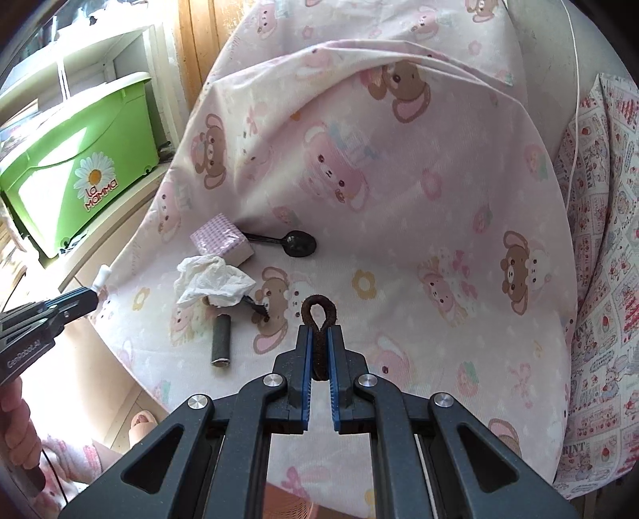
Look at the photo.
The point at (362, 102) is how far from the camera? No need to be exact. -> Approximately 15 cm.
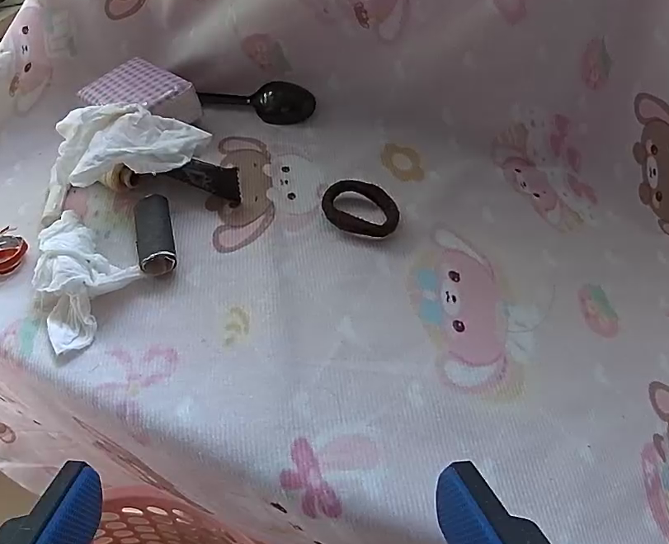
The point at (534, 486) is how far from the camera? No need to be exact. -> Approximately 16 cm.
